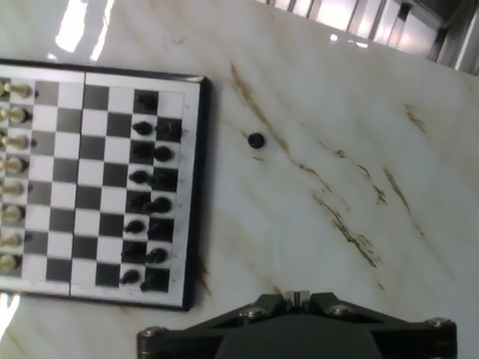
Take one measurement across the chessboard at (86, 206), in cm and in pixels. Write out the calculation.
True size ≈ 20.9 cm
Edge pixels: (79, 298), (97, 69)
Size in pixels = √((97 - 79)² + (298 - 69)²) = 230 px
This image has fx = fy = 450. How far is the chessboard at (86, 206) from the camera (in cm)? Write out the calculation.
Distance from the camera = focal length × true size / size in pixels = 450 × 20.9 / 230 = 40.9 cm
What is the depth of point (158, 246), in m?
0.406
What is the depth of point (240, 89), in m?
0.422
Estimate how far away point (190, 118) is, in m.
0.409
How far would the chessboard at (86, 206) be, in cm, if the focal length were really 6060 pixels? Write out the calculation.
Distance from the camera = focal length × true size / size in pixels = 6060 × 20.9 / 230 = 550.7 cm
